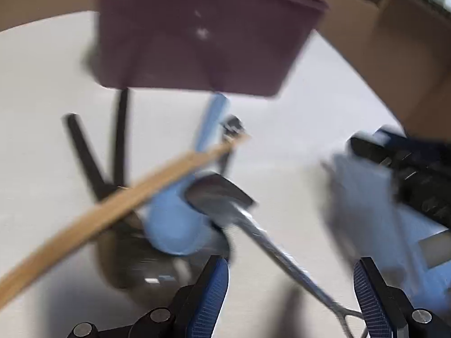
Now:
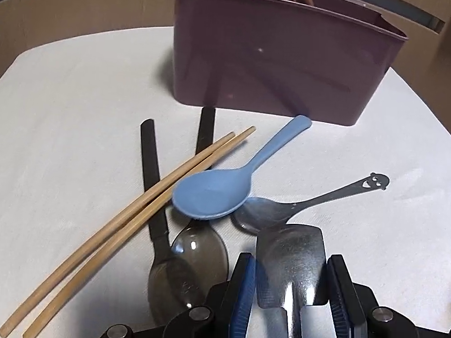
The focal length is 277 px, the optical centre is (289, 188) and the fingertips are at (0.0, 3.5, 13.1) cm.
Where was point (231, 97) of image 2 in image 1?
[156, 77]
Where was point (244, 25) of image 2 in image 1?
[164, 5]
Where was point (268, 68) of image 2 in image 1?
[191, 47]
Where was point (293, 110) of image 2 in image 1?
[214, 86]
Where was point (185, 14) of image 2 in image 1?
out of view
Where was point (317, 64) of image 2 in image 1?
[237, 39]
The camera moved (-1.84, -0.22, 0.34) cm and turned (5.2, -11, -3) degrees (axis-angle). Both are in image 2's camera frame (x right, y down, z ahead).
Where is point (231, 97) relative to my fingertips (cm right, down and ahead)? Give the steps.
In image 1: (156, 77)
Lens distortion: too large to triangulate
Depth by eye ≈ 22.0 cm
Right of the camera ≈ -4.8 cm
Down from the camera ≈ -7.6 cm
Offset = (right, down, depth) - fingertips = (-4.8, -7.6, 22.0) - (0.0, 3.5, 13.1) = (-4.8, -11.1, 8.9) cm
Would closing now pinch that exact spot? no
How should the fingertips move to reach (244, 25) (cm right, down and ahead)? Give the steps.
In image 1: (164, 5)
Lens distortion: too large to triangulate
Depth by eye ≈ 16.8 cm
Right of the camera ≈ -3.1 cm
Down from the camera ≈ -11.4 cm
Offset = (right, down, depth) - fingertips = (-3.1, -11.4, 16.8) - (0.0, 3.5, 13.1) = (-3.1, -14.9, 3.7) cm
Would closing now pinch that exact spot? no
